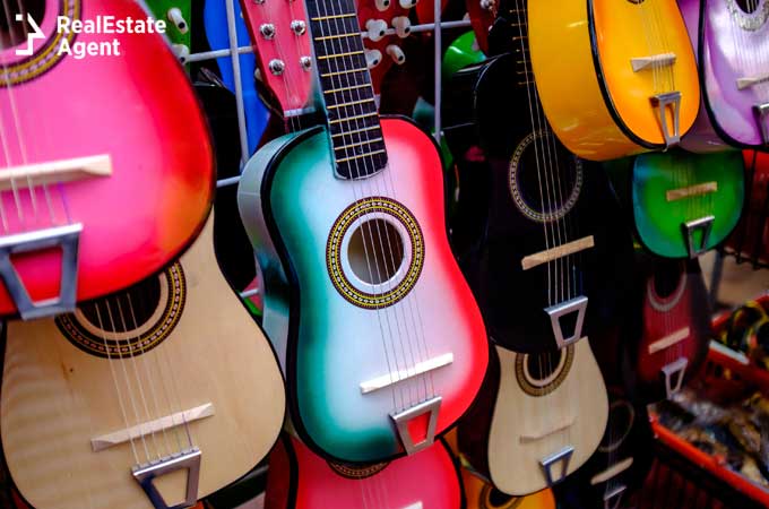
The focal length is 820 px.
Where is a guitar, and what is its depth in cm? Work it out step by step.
Pixel: (528, 210)
Opposite edges: (491, 34), (569, 343)
Size in the image = sqrt((569 - 491)^2 + (343 - 34)^2) = 319 px
Actual size ≈ 30.4 cm
Distance from the camera = focal length * actual size / size in the image = 820 * 30.4 / 319 = 78.1 cm
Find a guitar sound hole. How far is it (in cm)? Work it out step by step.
Pixel: (126, 308)
Opposite edges: (89, 321), (160, 293)
Size in the image = sqrt((160 - 89)^2 + (321 - 293)^2) = 76 px
Actual size ≈ 5.5 cm
Distance from the camera = focal length * actual size / size in the image = 820 * 5.5 / 76 = 59.3 cm
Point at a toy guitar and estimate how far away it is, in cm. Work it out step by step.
Pixel: (672, 327)
Opposite edges: (662, 397), (680, 261)
Size in the image = sqrt((680 - 662)^2 + (397 - 261)^2) = 137 px
Actual size ≈ 16.6 cm
Distance from the camera = focal length * actual size / size in the image = 820 * 16.6 / 137 = 99.4 cm
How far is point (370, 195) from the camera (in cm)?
67.5
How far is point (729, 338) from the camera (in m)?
1.150
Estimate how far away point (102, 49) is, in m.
0.518
